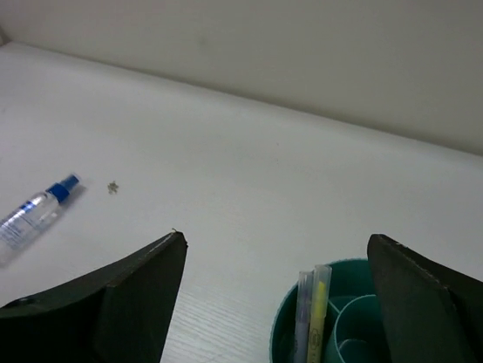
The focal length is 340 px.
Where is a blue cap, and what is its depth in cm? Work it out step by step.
Pixel: (61, 189)
Edge pixels: (55, 195), (75, 175)
Span in the image = √((75 - 55)² + (195 - 175)²) = 28 px
True span ≈ 3.7 cm
Distance = focal length · true span / span in the image = 340 · 3.7 / 28 = 44.9 cm
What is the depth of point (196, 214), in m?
0.44
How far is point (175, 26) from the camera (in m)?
0.55
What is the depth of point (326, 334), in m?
0.27
